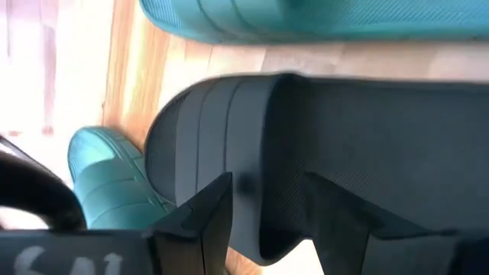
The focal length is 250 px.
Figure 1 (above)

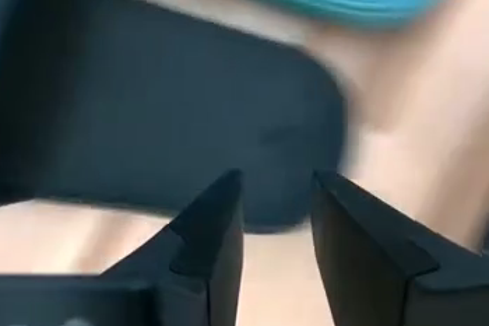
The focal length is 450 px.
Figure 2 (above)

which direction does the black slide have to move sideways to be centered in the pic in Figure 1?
Left.
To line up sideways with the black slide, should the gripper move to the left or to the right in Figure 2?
Left.
